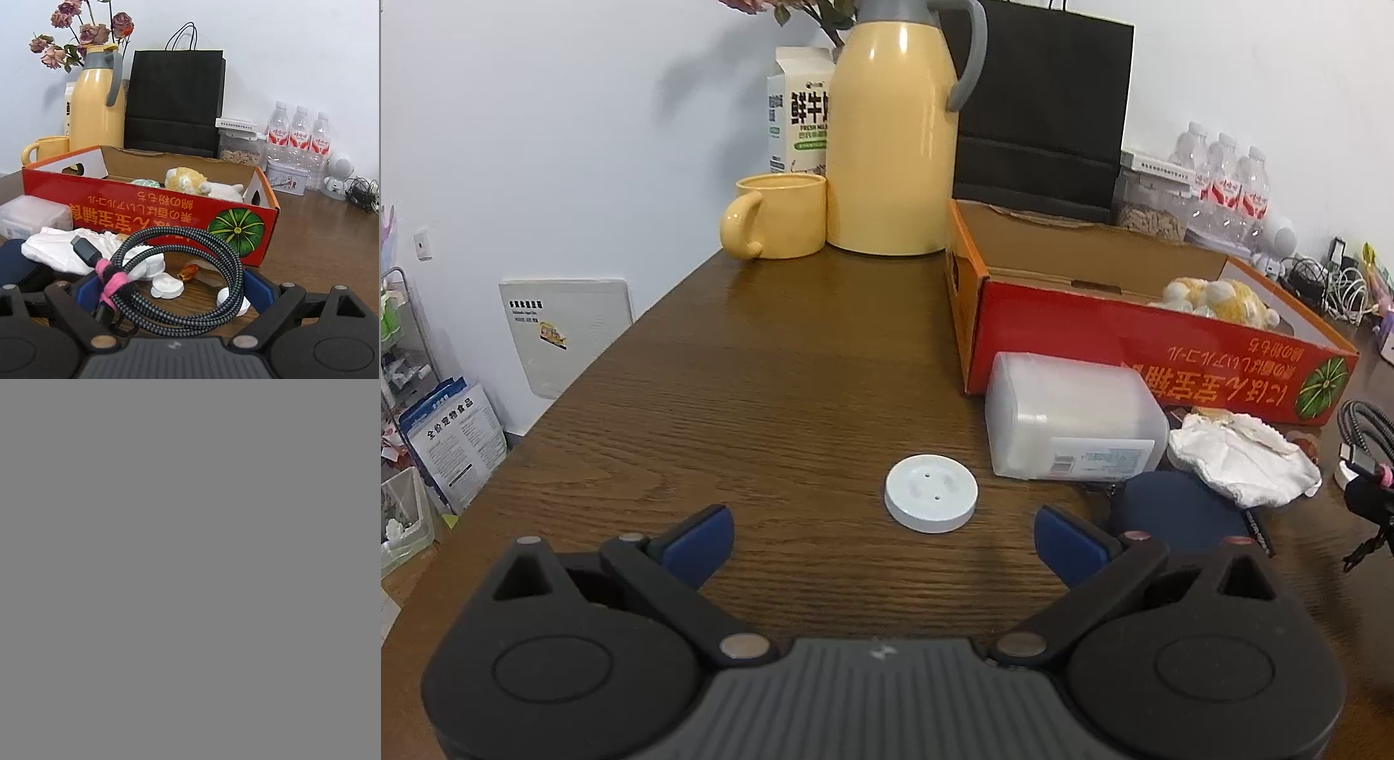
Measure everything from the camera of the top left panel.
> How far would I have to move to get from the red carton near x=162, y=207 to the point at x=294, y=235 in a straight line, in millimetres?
219 millimetres.
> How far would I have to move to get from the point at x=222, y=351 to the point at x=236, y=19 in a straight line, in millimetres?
789 millimetres.
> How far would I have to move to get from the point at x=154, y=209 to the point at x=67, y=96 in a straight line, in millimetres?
531 millimetres.
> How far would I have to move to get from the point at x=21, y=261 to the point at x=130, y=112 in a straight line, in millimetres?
546 millimetres.
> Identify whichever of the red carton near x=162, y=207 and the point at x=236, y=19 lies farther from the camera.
The point at x=236, y=19.
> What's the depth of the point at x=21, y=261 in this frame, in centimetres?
16.6 centimetres.
